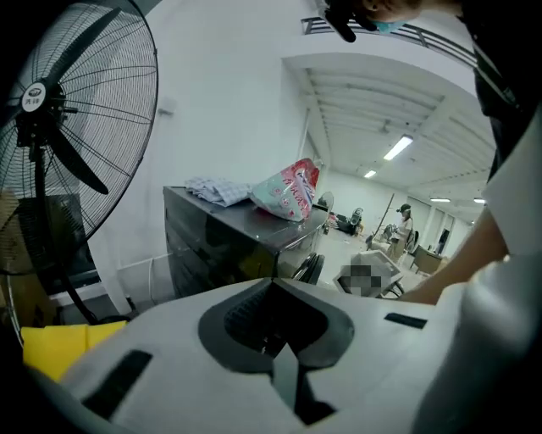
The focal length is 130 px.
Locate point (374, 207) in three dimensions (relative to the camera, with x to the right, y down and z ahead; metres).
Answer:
(4.215, -0.351, 4.360)

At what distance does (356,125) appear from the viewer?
204.1 centimetres

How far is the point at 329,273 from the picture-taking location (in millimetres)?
1970

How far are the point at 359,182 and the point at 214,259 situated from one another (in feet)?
19.386

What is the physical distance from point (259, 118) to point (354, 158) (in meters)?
4.159

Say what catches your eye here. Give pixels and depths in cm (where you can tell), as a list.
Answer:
- standing fan [59, 127]
- machine [229, 246]: 20.8 cm
- cloth [216, 191]: 32.4 cm

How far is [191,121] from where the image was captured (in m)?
0.570

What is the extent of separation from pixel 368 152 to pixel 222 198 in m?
4.270

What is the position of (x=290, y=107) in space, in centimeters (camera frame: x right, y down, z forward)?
(24.5, -142.0, 135.9)

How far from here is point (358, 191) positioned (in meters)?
4.613

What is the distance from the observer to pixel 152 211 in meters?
0.566

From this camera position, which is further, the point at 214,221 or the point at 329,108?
the point at 329,108

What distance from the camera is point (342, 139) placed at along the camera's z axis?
9.364 feet

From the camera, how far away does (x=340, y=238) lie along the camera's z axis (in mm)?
3863

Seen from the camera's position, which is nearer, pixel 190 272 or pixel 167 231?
pixel 190 272

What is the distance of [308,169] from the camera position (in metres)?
0.410

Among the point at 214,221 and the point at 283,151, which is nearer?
the point at 214,221

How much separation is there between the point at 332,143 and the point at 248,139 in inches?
134.71
